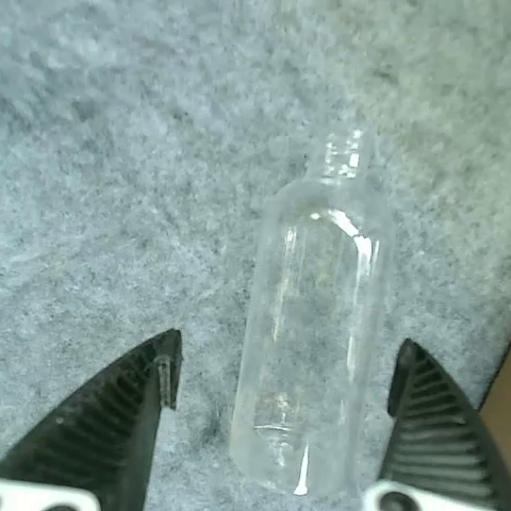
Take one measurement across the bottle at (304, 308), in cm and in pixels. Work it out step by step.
Actual span ~ 5.1 cm
Edges: (250, 300), (379, 320)
Span in pixels = sqrt((379 - 250)**2 + (320 - 300)**2) = 131 px
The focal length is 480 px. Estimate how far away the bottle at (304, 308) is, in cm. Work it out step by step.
Distance from the camera = focal length * actual span / span in pixels = 480 * 5.1 / 131 = 18.7 cm
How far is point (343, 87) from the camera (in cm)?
17.0
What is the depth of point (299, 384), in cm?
18.4
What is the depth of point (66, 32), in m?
0.156
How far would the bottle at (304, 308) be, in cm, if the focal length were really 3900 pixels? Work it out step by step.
Distance from the camera = focal length * actual span / span in pixels = 3900 * 5.1 / 131 = 151.8 cm
